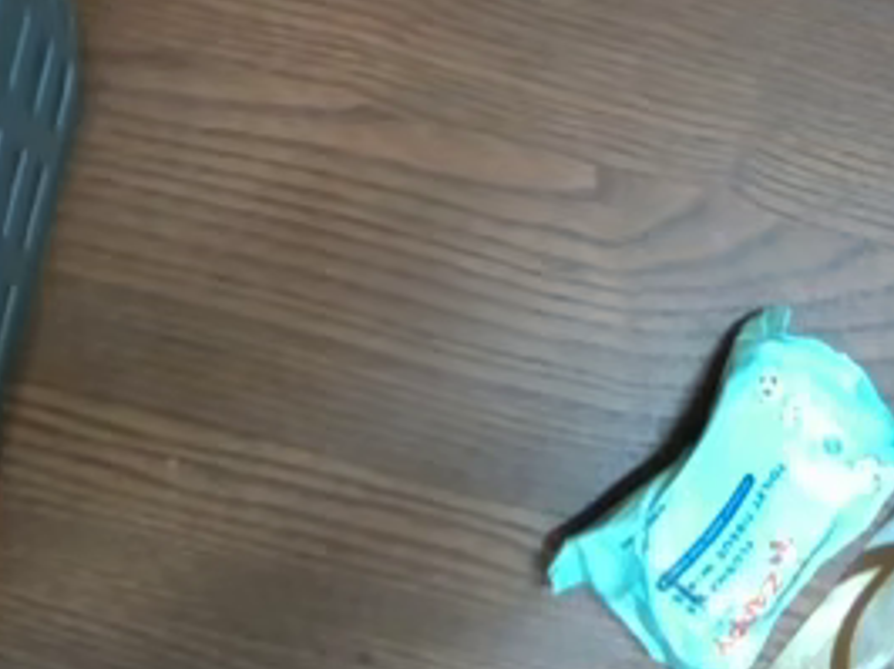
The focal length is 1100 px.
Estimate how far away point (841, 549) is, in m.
0.39
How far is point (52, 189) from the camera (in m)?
0.36
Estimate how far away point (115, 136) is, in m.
0.38
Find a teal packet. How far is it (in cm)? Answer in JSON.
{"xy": [717, 539], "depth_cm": 35.4}
